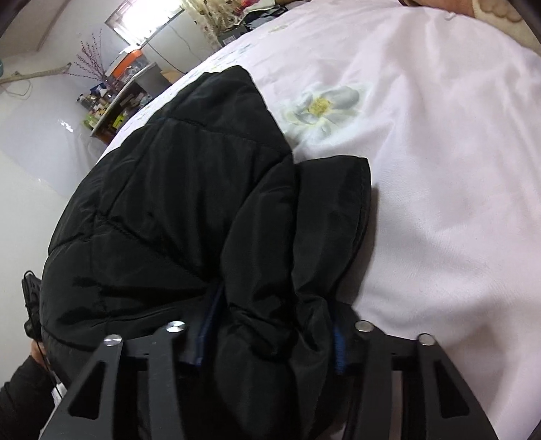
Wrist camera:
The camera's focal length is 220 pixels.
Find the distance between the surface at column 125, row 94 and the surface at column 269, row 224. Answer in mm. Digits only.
1805
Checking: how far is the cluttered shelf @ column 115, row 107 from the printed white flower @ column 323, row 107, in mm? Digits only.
1871
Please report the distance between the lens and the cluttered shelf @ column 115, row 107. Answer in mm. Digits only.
1261
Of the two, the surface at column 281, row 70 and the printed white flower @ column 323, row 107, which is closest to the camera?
printed white flower @ column 323, row 107
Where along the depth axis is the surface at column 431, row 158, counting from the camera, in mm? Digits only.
93
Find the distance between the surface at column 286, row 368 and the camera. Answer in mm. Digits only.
75
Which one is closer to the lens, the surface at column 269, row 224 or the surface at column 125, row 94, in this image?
surface at column 269, row 224
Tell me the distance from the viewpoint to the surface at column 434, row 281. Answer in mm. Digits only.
68
